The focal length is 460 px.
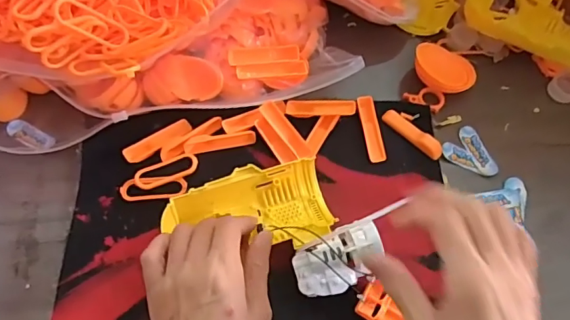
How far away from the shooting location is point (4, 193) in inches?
15.26

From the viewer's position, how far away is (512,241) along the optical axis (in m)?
0.281

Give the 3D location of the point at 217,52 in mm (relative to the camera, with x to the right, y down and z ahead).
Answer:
(-60, -96, 413)

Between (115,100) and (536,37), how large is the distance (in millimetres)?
403

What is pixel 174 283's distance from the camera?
11.88 inches

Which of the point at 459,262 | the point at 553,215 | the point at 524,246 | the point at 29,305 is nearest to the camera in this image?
the point at 459,262

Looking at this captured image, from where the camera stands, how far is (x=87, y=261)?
36.8 centimetres

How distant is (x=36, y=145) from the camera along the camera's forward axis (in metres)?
0.410

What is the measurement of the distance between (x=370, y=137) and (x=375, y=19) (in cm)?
12.0

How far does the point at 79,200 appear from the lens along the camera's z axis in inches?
15.20

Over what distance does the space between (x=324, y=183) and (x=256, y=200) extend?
0.065 m

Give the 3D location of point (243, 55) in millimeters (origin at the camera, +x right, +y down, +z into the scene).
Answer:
(-37, -93, 410)

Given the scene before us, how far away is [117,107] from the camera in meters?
0.398

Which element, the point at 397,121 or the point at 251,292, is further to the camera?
the point at 397,121

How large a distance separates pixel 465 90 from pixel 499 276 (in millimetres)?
227

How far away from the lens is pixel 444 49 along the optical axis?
452 millimetres

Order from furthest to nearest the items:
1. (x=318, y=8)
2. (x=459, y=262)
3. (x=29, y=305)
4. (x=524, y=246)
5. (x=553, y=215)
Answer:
(x=318, y=8) → (x=553, y=215) → (x=29, y=305) → (x=524, y=246) → (x=459, y=262)

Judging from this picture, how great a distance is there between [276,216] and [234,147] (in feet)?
0.242

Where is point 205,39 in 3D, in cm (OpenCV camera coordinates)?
(-7.1, -10.9, 41.7)

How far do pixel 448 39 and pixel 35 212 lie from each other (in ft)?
1.354

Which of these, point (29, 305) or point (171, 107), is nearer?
point (29, 305)

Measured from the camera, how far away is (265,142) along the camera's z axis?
410 mm

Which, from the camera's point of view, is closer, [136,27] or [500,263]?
[500,263]
